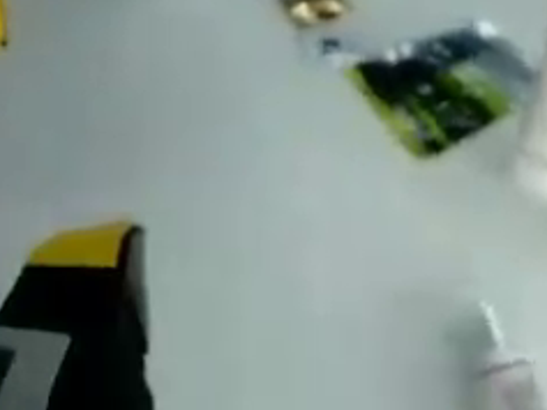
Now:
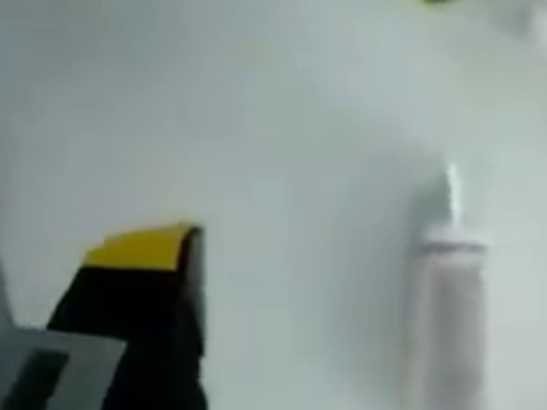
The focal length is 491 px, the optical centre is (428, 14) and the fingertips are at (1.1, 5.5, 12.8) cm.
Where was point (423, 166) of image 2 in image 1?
[454, 306]
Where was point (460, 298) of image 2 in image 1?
[523, 403]
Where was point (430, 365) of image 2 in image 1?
out of view
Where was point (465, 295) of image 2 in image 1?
[527, 401]
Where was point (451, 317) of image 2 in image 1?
out of view
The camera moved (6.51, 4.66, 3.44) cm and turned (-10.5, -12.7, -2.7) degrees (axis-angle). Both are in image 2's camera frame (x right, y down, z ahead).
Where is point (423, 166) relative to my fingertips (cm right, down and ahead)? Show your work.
Match in image 1: (454, 306)
Lens distortion: significant, but it mostly cancels in the depth
With the camera's turn undone = (454, 306) rotated by (10.5, 12.7, 2.7) degrees = (548, 205)
Shift in x = 548 - 423 = 125 px
Pixels from centre = 548 - 428 = 120 px
Depth = (focal length * move right - pixels from centre * move ahead) / shift = (491 * 6.51 - 120 * 3.44) / 125 = (3196.41 - 412.8) / 125 = 2783.61 / 125 = 22.3 cm
Right of the camera: about -0.2 cm
Down from the camera: about 7.2 cm
From the fingertips = (right, down, depth) - fingertips = (-0.2, 7.2, 22.3) - (1.1, 5.5, 12.8) = (-1.3, 1.7, 9.5) cm
Between the fingers? no
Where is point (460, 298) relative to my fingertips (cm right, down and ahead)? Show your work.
Match in image 1: (523, 403)
Lens distortion: too large to triangulate
Estimated depth: about 15.8 cm
Right of the camera: about 1.2 cm
Down from the camera: about 10.4 cm
From the fingertips = (right, down, depth) - fingertips = (1.2, 10.4, 15.8) - (1.1, 5.5, 12.8) = (0.1, 4.9, 3.0) cm
Between the fingers? no
